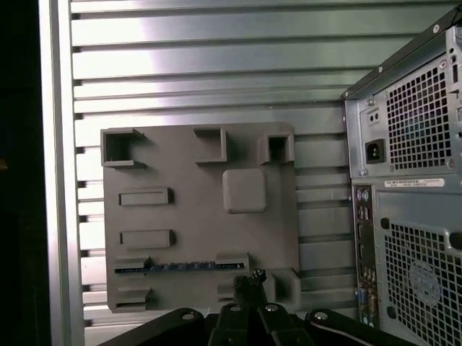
[INFO] the computer case vs the slatted metal table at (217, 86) nearer: The computer case
[INFO] breadth of the grey fixture: 22 cm
[INFO] depth reading for the grey fixture: 32 cm
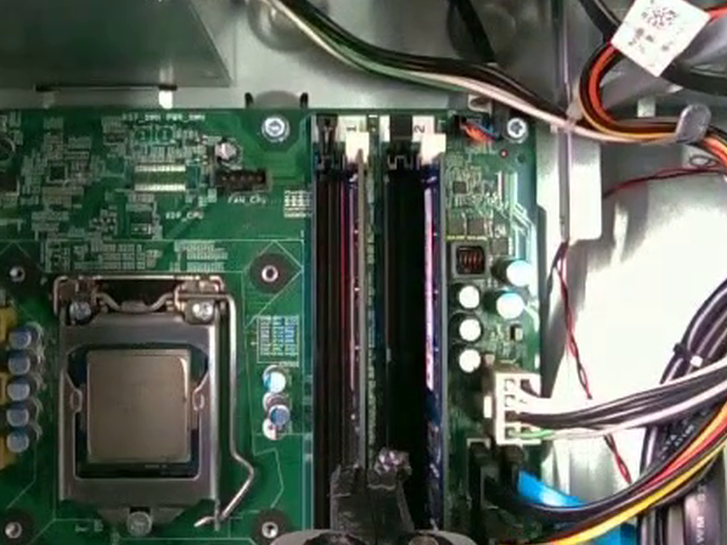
[INFO] breadth of the processor socket: 3 cm
[INFO] depth reading for the processor socket: 20 cm
